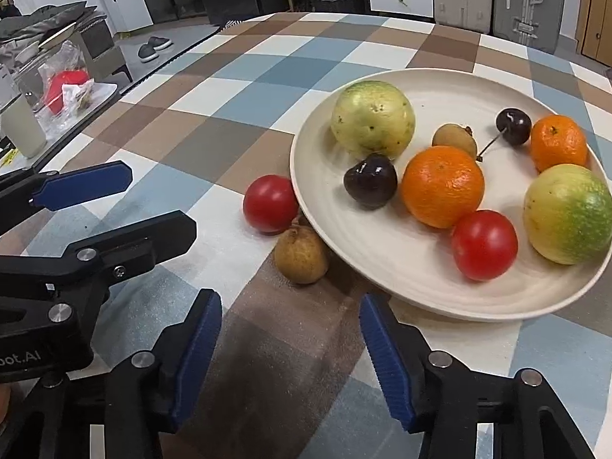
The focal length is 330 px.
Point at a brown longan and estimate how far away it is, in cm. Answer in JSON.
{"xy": [300, 255], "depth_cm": 15.7}
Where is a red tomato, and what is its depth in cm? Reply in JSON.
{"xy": [270, 204], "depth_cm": 17.8}
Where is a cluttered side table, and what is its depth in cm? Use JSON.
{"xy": [52, 101], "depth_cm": 68.2}
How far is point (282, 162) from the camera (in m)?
0.241
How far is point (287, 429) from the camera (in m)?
0.127
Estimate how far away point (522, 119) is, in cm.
19.1
